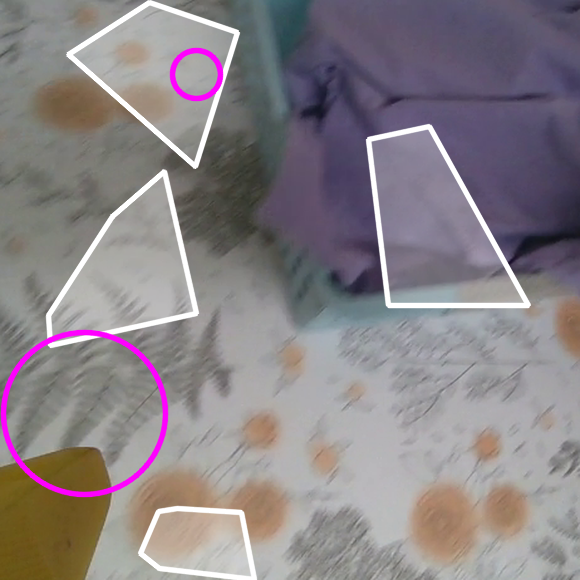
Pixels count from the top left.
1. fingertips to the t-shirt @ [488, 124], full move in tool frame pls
right: 0.075 meters, up: 0.037 meters, forward: 0.198 meters
